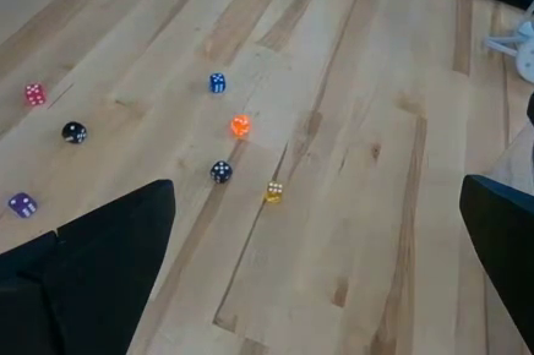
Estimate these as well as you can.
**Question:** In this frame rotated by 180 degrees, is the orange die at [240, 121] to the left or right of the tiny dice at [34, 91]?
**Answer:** left

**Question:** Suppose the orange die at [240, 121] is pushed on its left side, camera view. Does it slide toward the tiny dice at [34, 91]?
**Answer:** no

